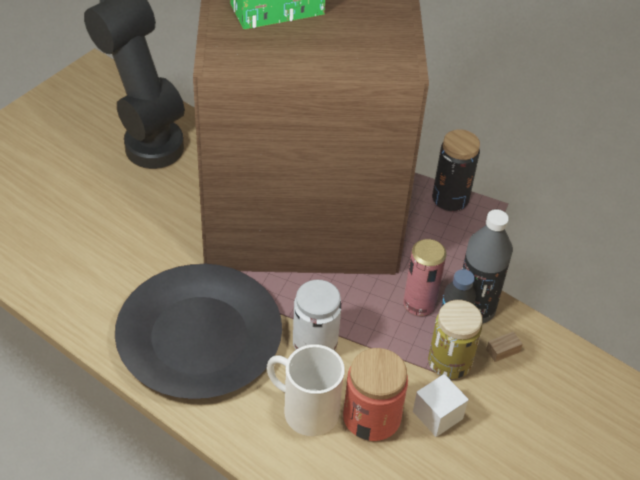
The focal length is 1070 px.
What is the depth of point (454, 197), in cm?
182.8
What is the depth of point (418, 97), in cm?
147.1
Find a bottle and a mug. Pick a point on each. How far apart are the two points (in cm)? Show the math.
Bottle: pixel (489, 262), depth ≈ 158.9 cm
Mug: pixel (311, 376), depth ≈ 158.0 cm
Difference in the image plane ≈ 31.5 cm
Depth difference = 158.9 − 158.0 = 0.9 cm
Straight-line distance = √(difference in the image plane² + depth difference²) = √(31.5² + 0.9²) = 31.5 cm
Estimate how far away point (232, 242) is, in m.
1.697
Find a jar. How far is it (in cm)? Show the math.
Pixel: (375, 394)
Edges: (346, 390), (404, 398)
Span in the image = √((404 − 346)² + (398 − 390)²) = 59 px
True span ≈ 8.1 cm
Depth = focal length × true span / span in the image = 1070 × 8.1 / 59 = 146.9 cm
